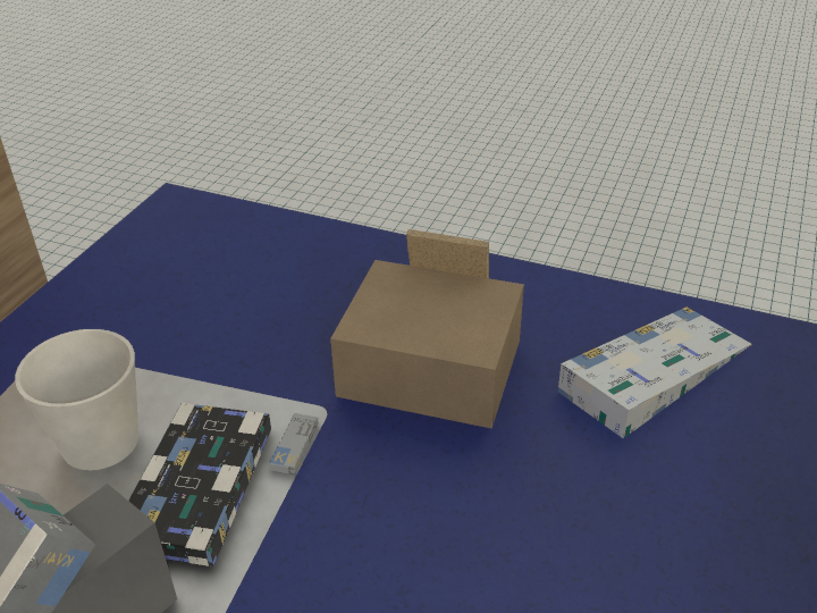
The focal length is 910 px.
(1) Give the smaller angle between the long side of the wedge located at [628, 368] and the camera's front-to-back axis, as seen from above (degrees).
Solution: 51 deg
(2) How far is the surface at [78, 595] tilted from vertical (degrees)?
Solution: 0 deg
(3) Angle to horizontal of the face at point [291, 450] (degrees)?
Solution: 0 deg
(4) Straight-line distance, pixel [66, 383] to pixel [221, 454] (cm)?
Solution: 13.7 centimeters
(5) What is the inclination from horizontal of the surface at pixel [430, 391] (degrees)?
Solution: 90 deg
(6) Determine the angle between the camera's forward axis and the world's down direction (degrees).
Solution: 52 deg
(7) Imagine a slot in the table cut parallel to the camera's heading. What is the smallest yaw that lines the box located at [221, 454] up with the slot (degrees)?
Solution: 11 deg
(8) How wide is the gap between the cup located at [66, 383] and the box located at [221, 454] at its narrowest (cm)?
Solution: 2.3 centimeters
